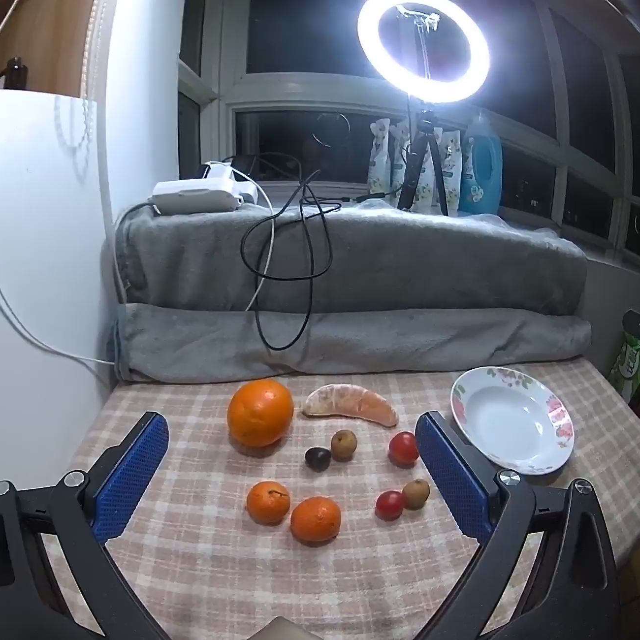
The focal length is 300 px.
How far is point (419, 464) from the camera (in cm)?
26.9
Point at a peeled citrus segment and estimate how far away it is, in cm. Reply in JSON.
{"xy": [351, 400], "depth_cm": 33.5}
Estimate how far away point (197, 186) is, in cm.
37.1
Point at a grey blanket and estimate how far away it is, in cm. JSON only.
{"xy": [414, 292], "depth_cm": 40.9}
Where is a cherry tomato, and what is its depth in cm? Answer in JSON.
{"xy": [402, 450], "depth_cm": 26.2}
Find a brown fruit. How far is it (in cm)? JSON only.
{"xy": [342, 443], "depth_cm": 27.4}
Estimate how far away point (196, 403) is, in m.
0.351
